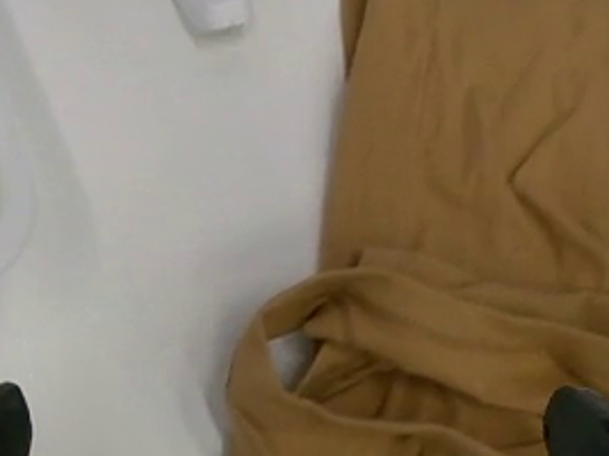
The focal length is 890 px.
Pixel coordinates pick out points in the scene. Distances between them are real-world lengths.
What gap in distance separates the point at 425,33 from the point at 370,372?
0.652ft

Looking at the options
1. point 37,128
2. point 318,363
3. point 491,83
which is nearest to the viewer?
point 318,363

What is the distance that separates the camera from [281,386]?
0.385 m

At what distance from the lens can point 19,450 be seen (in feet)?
0.471

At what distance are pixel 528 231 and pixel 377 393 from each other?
12.2cm

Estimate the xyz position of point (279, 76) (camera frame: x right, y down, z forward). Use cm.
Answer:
(-1.3, -8.1, 48.9)

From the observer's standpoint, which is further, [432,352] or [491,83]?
[491,83]

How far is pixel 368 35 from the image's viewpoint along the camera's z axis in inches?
19.49

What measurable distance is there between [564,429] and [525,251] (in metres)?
0.328

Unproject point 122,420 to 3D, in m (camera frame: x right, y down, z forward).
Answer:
(-0.084, 0.089, 0.403)

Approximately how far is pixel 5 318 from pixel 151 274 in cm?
7.1

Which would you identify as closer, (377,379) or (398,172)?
(377,379)

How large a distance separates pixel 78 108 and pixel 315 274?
156mm

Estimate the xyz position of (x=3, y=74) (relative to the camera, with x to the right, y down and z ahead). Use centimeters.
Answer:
(-15.4, -7.8, 46.2)

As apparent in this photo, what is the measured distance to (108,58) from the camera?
1.560ft

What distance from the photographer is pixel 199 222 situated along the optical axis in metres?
0.448

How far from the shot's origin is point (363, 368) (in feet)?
1.374

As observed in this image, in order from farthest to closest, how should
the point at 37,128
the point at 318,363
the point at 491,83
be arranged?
the point at 491,83, the point at 37,128, the point at 318,363

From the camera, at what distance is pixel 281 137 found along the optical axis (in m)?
0.475

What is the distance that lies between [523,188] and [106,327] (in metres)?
0.227

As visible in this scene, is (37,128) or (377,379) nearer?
(377,379)

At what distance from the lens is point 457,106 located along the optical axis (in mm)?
488

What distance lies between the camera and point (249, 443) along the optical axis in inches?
15.27
